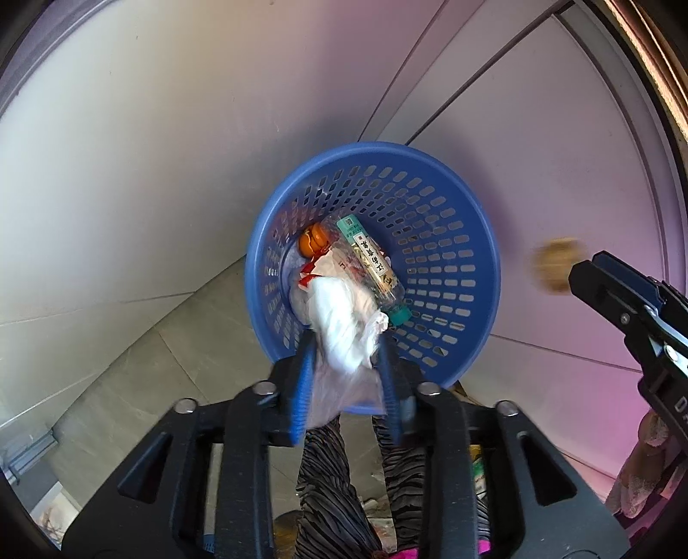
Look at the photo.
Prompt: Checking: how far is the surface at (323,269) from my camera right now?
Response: I'd estimate 368mm.

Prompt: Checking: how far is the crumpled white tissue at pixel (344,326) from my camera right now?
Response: I'd estimate 106mm.

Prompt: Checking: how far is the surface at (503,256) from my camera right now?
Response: I'd estimate 310mm.

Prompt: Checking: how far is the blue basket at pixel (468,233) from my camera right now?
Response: I'd estimate 270mm.

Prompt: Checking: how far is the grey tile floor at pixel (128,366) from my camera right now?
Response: I'd estimate 602mm.

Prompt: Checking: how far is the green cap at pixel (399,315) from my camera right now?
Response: I'd estimate 379mm.

